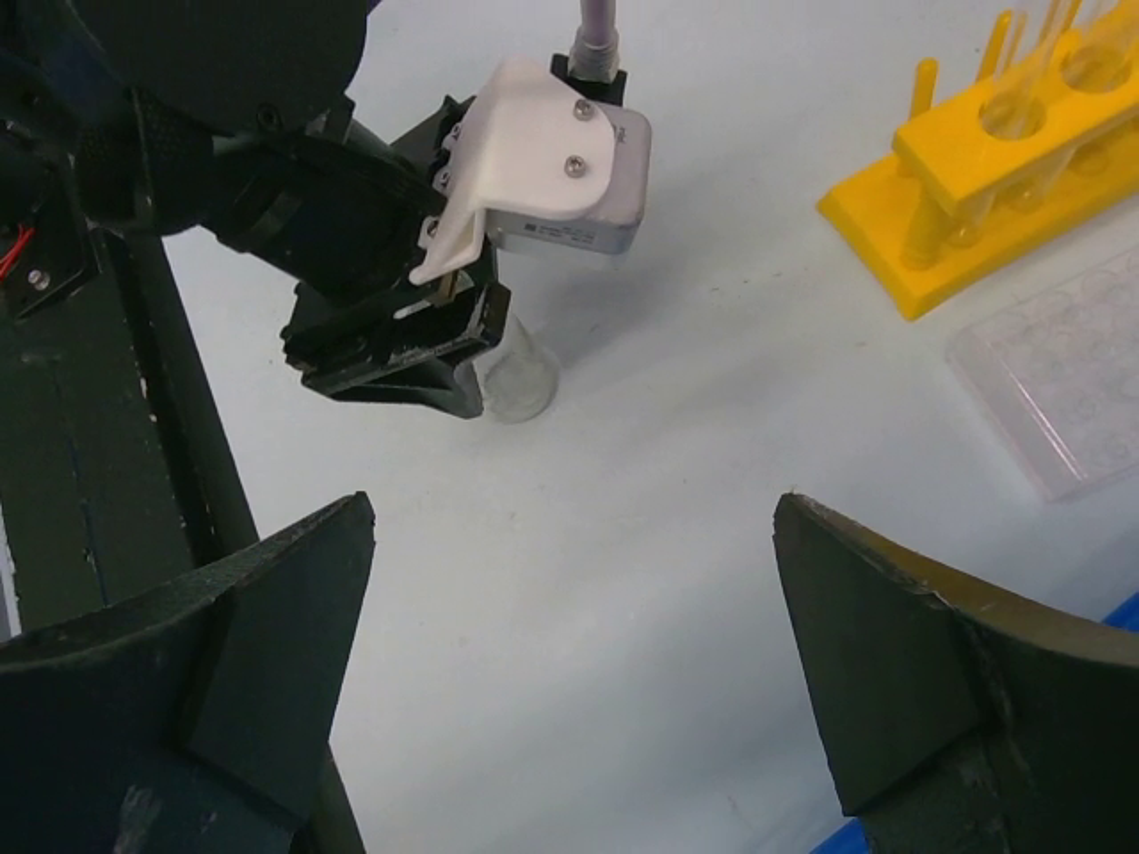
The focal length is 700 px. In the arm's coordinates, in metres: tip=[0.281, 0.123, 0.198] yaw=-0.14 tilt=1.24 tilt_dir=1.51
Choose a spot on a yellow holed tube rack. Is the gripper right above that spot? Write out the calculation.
Yellow holed tube rack: pixel (967, 196)
Spot straight below the gripper: (670, 599)
Error right in the image ≈ 0.122 m
Error up in the image ≈ 0.127 m
Image right, in the arm's axes = (cos(yaw), sin(yaw)) = (cos(-0.14), sin(-0.14)) = (0.990, -0.140)
Image up, in the arm's axes = (-sin(yaw), cos(yaw)) = (0.140, 0.990)
Move = error right × image right + error up × image up = 0.122 × (0.990, -0.140) + 0.127 × (0.140, 0.990) = (0.139, 0.109) m
Goal = tip + move = (0.281, 0.123) + (0.139, 0.109) = (0.420, 0.232) m
Distance to move = √(0.139² + 0.109²) = 0.177 m
Lined up (within 0.02 m)? 0.177 ≥ 0.02, so no
